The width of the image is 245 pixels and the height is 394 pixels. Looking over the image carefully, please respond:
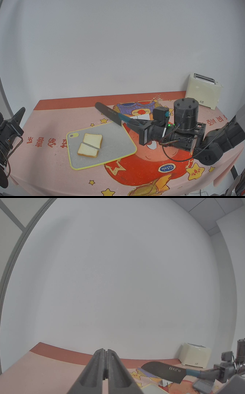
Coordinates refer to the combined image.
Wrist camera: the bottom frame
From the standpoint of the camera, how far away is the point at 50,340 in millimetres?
382

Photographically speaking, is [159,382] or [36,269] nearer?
[159,382]

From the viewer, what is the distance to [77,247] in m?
0.497

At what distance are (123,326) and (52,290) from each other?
1.465 feet

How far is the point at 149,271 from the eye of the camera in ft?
2.160

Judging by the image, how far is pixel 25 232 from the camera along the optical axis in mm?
142

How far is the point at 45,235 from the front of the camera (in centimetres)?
42.3

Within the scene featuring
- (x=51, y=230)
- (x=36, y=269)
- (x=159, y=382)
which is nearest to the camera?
(x=159, y=382)

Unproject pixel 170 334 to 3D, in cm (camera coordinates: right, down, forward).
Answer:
(37.6, 28.9, 67.9)

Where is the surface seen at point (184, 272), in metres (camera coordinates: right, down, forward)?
(0.581, -0.221, 0.817)

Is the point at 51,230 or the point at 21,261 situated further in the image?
the point at 51,230

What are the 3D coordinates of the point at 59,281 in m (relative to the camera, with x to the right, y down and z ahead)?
(-0.334, -0.084, 0.440)

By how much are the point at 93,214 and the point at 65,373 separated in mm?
953

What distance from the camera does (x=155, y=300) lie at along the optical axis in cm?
65.1

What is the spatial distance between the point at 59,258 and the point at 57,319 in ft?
1.147

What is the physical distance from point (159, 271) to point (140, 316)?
1.183 ft

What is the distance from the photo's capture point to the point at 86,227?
1.743 ft

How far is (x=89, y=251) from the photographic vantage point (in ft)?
1.714

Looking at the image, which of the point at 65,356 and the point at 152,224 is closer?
the point at 65,356

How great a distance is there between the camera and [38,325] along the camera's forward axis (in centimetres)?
36.8

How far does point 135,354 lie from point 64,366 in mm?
435

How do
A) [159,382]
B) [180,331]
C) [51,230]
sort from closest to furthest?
1. [159,382]
2. [51,230]
3. [180,331]

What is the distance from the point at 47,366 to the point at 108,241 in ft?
2.415
